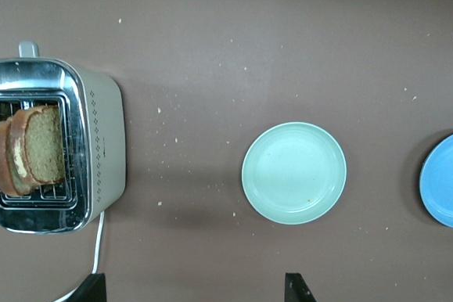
1. If the gripper moved left, as seen from its wrist camera, would that carry it toward the toaster?
Yes
2. Sharing only one half of the picture, left or right, which half would mostly show the toaster?
Left
